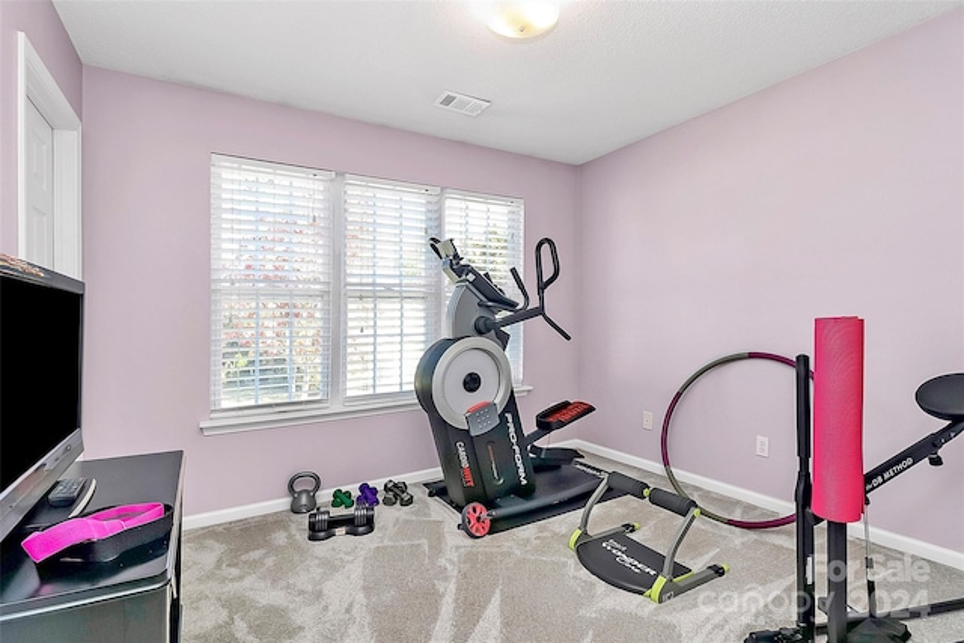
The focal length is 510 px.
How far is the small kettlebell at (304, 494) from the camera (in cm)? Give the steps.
Opposite edges: (304, 471), (304, 513)
True size parallel to the image plane ≈ 25.3 cm
Apparent size = 513 − 471 = 42 px
Distance from the camera = focal length × true size / apparent size = 510 × 25.3 / 42 = 307.2 cm
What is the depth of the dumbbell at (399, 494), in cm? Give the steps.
Opposite edges: (382, 498), (413, 498)
True size parallel to the image plane ≈ 19.2 cm
Apparent size = 413 − 382 = 31 px
Distance from the camera = focal length × true size / apparent size = 510 × 19.2 / 31 = 315.9 cm
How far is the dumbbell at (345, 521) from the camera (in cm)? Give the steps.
Opposite edges: (307, 526), (374, 521)
True size parallel to the image plane ≈ 35.8 cm
Apparent size = √((374 − 307)² + (526 − 521)²) = 67 px
Distance from the camera = focal length × true size / apparent size = 510 × 35.8 / 67 = 272.5 cm
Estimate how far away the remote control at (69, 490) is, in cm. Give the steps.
Opposite edges: (79, 477), (55, 507)
True size parallel to the image plane ≈ 10.7 cm
Apparent size = √((79 − 55)² + (507 − 477)²) = 38 px
Distance from the camera = focal length × true size / apparent size = 510 × 10.7 / 38 = 143.6 cm
